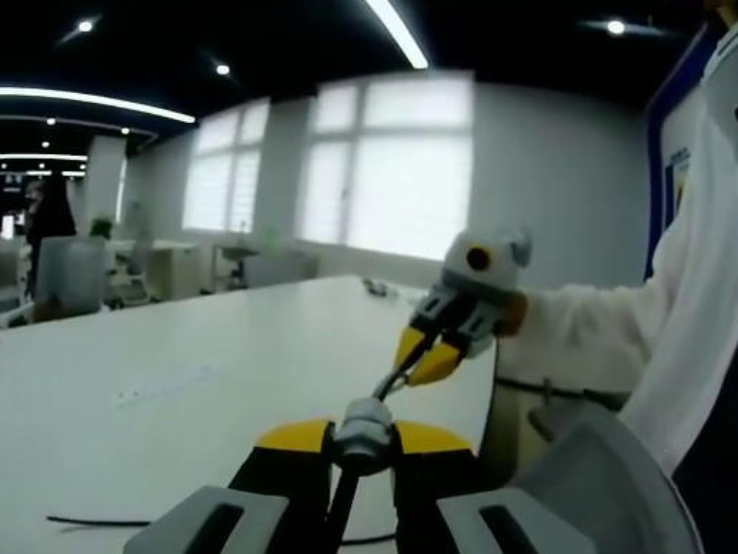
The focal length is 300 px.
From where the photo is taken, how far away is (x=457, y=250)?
29.1 centimetres

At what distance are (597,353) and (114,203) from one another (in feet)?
19.998

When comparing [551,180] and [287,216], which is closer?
[551,180]

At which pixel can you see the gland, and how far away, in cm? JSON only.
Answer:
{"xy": [364, 433], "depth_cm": 9.4}

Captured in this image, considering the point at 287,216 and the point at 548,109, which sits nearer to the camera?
the point at 548,109

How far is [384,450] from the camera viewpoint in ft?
0.300

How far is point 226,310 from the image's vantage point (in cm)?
107.2

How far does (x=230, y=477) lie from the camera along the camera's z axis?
0.324 meters

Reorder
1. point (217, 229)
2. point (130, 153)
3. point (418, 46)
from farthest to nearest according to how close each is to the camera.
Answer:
1. point (130, 153)
2. point (217, 229)
3. point (418, 46)

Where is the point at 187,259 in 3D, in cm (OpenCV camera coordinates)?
(-202.3, -21.1, 294.2)

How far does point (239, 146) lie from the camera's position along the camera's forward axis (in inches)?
128.17

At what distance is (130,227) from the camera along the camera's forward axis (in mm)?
4462

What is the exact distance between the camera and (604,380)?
0.868 feet

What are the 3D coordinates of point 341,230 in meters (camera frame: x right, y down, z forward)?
(-0.254, -0.438, 2.815)

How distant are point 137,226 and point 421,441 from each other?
614.6 cm

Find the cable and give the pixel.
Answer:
(393, 381)

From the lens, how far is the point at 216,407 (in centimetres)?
48.1

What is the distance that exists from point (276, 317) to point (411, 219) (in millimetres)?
1743

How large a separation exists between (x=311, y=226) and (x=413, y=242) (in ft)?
3.412
